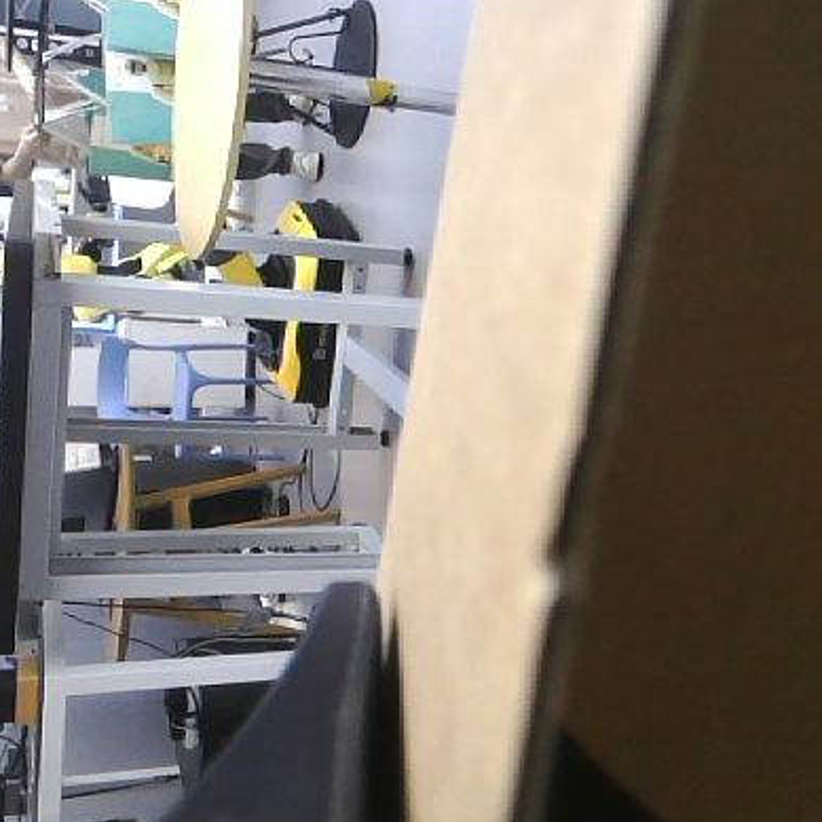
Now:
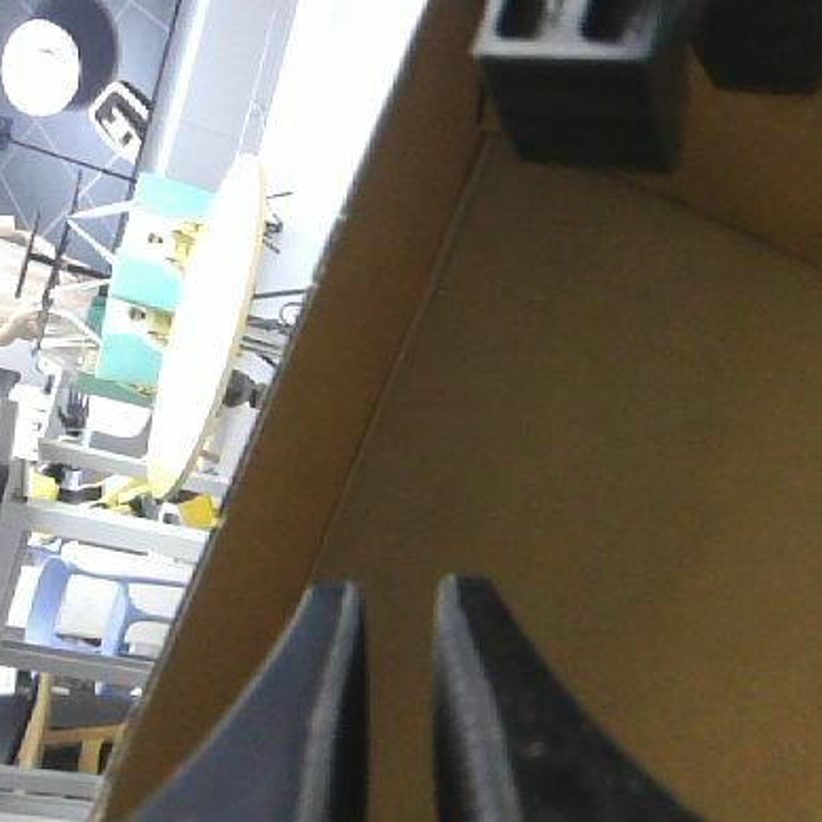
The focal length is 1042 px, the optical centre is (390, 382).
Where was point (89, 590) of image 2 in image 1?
[150, 362]
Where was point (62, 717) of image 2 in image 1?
[147, 481]
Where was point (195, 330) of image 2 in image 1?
[200, 72]
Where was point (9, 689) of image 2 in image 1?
[94, 464]
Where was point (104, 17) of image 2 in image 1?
out of view
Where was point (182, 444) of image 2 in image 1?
[209, 196]
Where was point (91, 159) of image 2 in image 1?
out of view
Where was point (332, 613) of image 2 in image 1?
on the gripper
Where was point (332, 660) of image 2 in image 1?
on the gripper
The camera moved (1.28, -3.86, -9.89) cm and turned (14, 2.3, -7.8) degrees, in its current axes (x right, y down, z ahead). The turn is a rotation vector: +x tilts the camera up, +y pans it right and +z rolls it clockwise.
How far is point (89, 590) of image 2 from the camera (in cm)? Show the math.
In image 1: (150, 362)
Lens distortion: small
With the camera's turn undone = (150, 362) rotated by (-14, -2.3, 7.8) degrees = (87, 584)
Shift in y = 584 − 590 = -6 px, too small to triangulate
Estimated depth ≈ 382.1 cm
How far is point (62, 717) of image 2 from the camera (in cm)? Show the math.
In image 1: (147, 481)
Lens distortion: small
With the camera's turn undone = (147, 481) rotated by (-14, -2.3, 7.8) degrees = (59, 711)
Shift in y = 711 − 717 = -6 px, too small to triangulate
Estimated depth ≈ 344.5 cm
